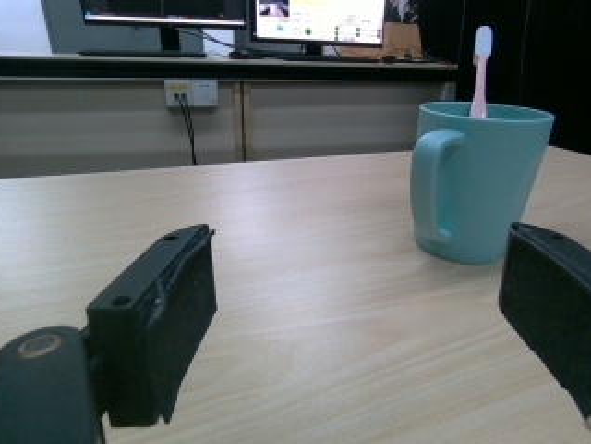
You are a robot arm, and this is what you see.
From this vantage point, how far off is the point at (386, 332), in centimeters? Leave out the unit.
20.9
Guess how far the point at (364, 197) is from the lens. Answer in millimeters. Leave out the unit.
404
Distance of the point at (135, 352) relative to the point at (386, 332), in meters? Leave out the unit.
0.166
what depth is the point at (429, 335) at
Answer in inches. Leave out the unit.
8.1
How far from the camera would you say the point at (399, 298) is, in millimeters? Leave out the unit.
236
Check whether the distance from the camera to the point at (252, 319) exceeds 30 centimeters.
No.
